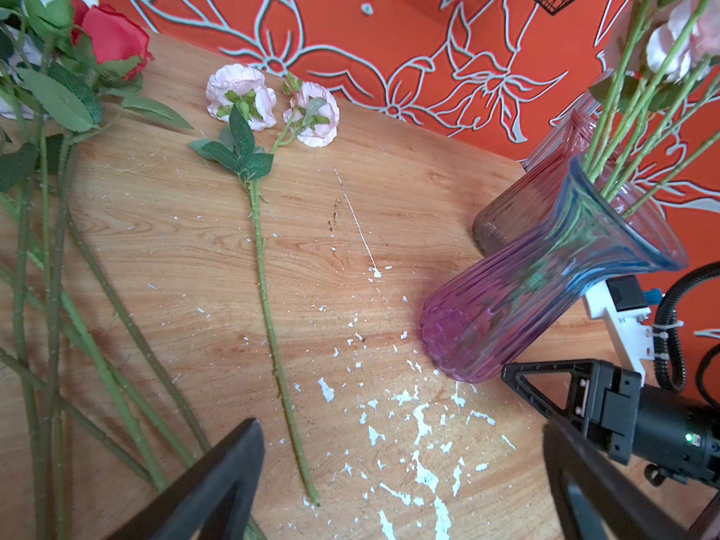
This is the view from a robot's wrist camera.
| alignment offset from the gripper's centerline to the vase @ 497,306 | right by 0.086 m and down by 0.064 m |
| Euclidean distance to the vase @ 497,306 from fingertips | 0.190 m |
